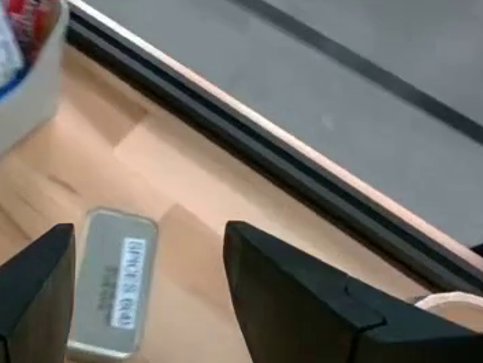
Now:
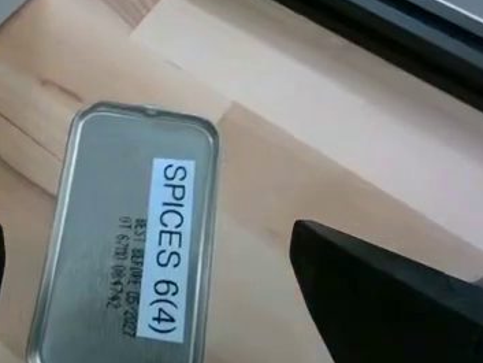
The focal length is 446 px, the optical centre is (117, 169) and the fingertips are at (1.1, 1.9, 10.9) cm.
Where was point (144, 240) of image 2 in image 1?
[117, 278]
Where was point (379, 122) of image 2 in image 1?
[267, 224]
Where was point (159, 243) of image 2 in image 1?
[124, 280]
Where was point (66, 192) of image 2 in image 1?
[80, 251]
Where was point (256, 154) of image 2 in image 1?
[185, 237]
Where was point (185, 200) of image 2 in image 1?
[139, 259]
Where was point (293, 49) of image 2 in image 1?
[216, 172]
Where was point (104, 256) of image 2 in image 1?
[98, 284]
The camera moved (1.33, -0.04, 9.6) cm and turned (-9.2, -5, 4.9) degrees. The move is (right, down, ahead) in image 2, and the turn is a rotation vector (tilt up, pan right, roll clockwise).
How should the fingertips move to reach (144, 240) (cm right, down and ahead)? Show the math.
Match in image 1: (117, 278)
Lens distortion: small
Corrected for the turn = (117, 278) rotated by (9.2, 5, -4.9) degrees = (162, 203)
Disparity in y = 203 - 240 = -37 px
Pixels from centre = 203 - 169 = 34 px
Depth = (focal length * move down - pixels from centre * move ahead) / disparity = (446 * (-0.04) - 34 * 9.6) / (-37) = (-17.84 - 326.4) / (-37) = -344.24 / (-37) = 9.3 cm
Right of the camera = (x - centre x) * depth / focal length = (144 - 117) * 9.3 / 446 = 0.6 cm
Down from the camera = (y - centre y) * depth / focal length = (240 - 169) * 9.3 / 446 = 1.5 cm
From the fingertips = (right, down, depth) - fingertips = (0.6, 1.5, 9.3) - (1.1, 1.9, 10.9) = (-0.5, -0.4, -1.6) cm
If I closed now, would that point be between the fingertips? yes
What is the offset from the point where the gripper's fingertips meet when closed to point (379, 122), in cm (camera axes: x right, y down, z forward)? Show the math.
Match in image 1: (267, 224)
Lens distortion: small
Corrected for the turn = (267, 224) rotated by (9.2, 5, -4.9) degrees = (312, 138)
Disparity in x = 312 - 379 = -67 px
Pixels from centre = 312 - 117 = 195 px
Depth = (focal length * move right - pixels from centre * move ahead) / disparity = (446 * 1.33 - 195 * 9.6) / (-67) = (593.18 - 1872) / (-67) = -1278.82 / (-67) = 19.1 cm
Right of the camera: about 11.4 cm
Down from the camera: about -2.0 cm
From the fingertips = (right, down, depth) - fingertips = (11.4, -2.0, 19.1) - (1.1, 1.9, 10.9) = (10.3, -3.9, 8.2) cm
If I closed now, would that point be between the fingertips? no
